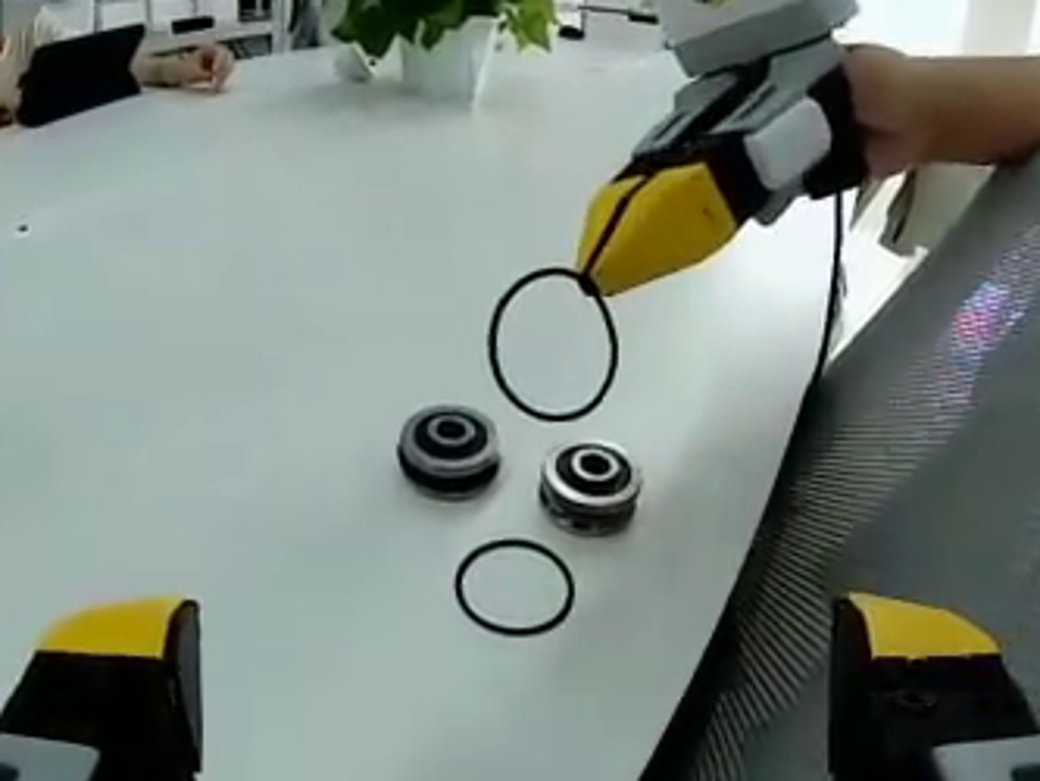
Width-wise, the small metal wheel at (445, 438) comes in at 4 cm.
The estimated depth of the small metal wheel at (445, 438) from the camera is 27 cm.
